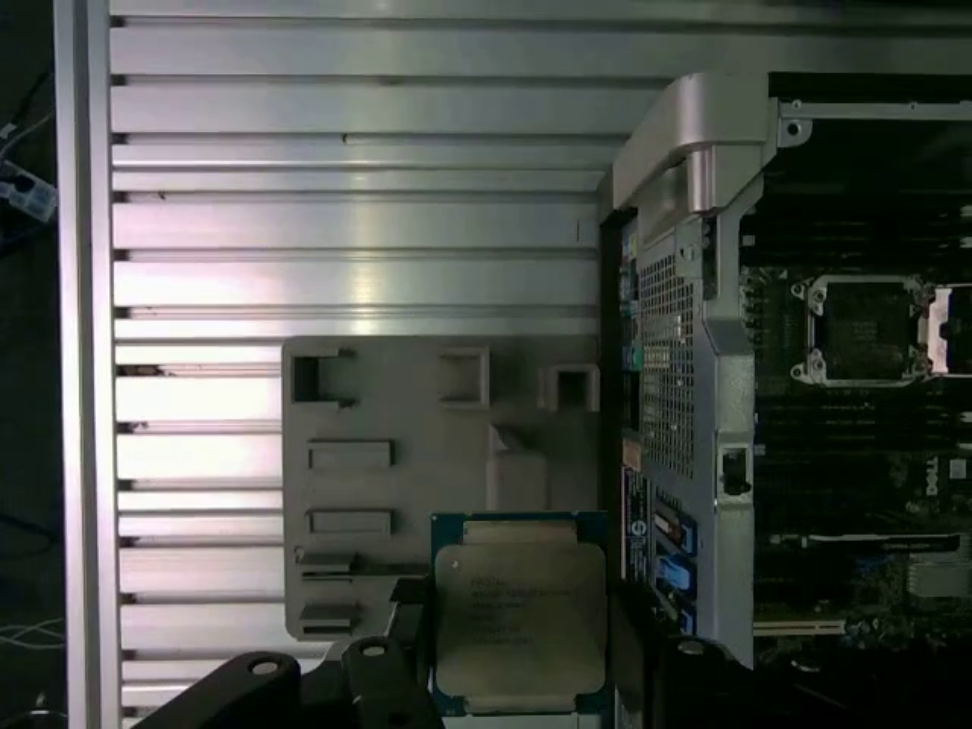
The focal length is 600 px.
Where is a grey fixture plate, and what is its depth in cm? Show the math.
Pixel: (378, 456)
Edge pixels: (284, 489), (596, 489)
Apparent size = 596 − 284 = 312 px
Real size ≈ 21.3 cm
Distance = focal length × real size ÷ apparent size = 600 × 21.3 ÷ 312 = 41.0 cm
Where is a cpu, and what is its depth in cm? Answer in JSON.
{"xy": [520, 614], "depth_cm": 14.5}
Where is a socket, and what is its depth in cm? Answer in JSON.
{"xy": [866, 327], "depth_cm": 40.3}
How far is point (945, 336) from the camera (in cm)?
40.4
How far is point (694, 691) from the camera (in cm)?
9.9
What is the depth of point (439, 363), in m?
0.41
